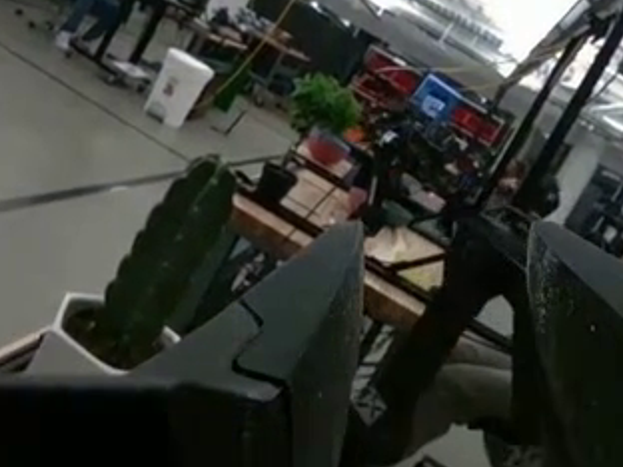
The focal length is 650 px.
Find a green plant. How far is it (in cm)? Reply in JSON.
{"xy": [322, 102], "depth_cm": 200.2}
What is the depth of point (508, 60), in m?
5.484
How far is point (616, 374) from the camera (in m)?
0.074
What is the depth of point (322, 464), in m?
0.073
